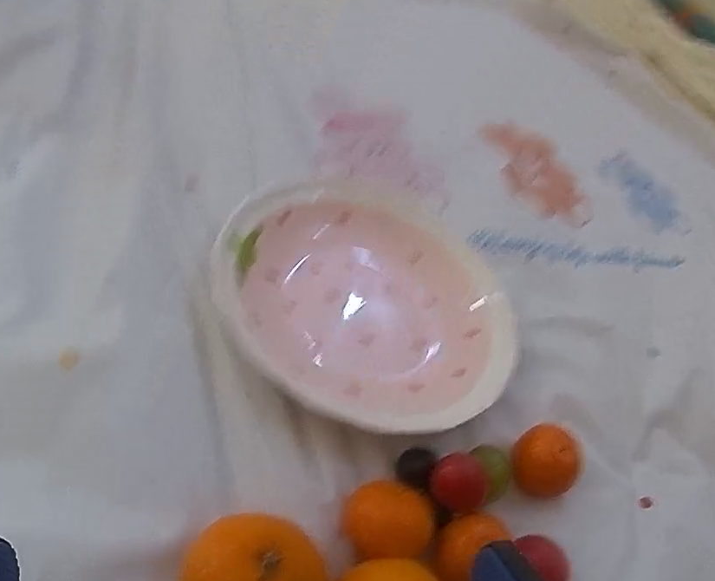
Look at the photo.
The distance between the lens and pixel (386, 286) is 14.7 in.
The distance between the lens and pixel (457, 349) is 13.8 in.
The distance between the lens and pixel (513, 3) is 32.8 in.
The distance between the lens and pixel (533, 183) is 19.5 in.
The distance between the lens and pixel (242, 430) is 10.3 in.
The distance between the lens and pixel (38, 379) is 9.0 in.
